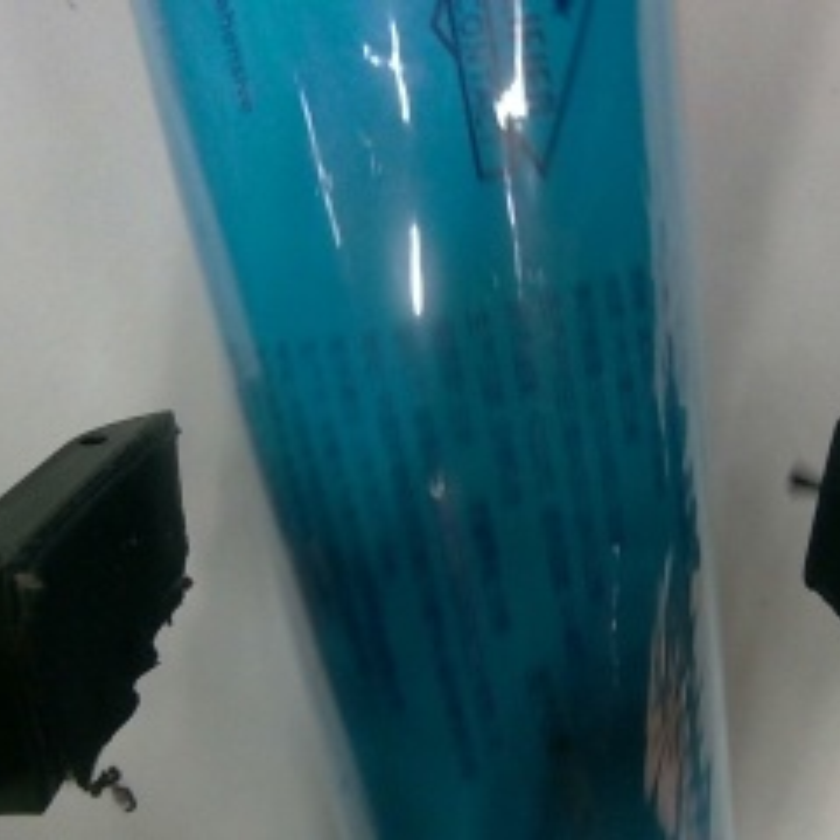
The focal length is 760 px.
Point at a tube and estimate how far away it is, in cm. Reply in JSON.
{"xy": [484, 421], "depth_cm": 7.1}
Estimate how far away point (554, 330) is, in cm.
6.9
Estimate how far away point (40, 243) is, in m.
0.117
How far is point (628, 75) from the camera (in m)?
0.066
